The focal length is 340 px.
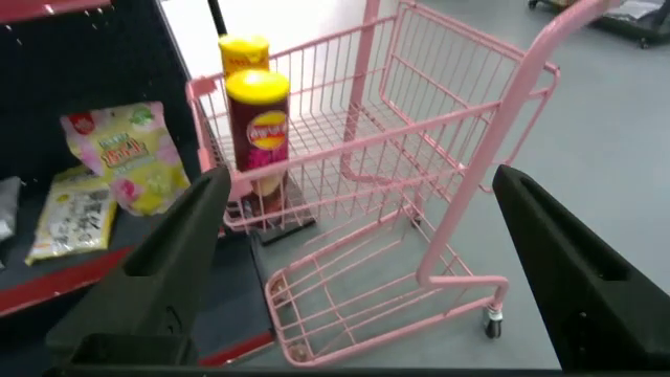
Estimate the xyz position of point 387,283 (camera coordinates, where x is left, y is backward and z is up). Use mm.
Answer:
(-174, -1083, -290)

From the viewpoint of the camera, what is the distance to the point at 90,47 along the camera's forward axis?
66.1 cm

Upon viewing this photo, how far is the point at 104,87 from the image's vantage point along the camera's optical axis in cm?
71.1

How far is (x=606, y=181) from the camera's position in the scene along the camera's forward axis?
1385 millimetres

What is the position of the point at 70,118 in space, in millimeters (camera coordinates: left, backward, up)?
(446, -586, 124)

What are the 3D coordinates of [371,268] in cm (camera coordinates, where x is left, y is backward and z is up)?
(-12.5, -111.7, -25.1)

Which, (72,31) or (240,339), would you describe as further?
(240,339)

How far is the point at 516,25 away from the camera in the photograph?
2.578m

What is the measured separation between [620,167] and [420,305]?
3.673 ft

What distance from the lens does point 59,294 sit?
24.22 inches

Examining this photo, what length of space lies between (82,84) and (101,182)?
201 mm

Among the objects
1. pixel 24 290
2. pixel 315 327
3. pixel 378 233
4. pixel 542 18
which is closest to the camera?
pixel 24 290

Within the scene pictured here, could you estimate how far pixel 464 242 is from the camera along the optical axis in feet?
3.892

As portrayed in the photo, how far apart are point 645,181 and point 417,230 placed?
987mm

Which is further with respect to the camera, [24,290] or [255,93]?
[24,290]

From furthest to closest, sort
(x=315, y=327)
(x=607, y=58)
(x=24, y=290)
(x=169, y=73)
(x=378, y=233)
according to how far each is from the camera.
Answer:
1. (x=607, y=58)
2. (x=378, y=233)
3. (x=315, y=327)
4. (x=169, y=73)
5. (x=24, y=290)

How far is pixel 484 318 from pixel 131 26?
43.54 inches

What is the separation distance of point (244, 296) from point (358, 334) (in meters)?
0.340

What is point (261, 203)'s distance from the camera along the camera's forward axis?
0.446m

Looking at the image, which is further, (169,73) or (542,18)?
(542,18)

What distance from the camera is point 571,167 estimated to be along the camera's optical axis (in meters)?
1.450

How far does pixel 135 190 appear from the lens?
2.088 feet

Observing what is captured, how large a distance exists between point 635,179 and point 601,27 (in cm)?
151.9
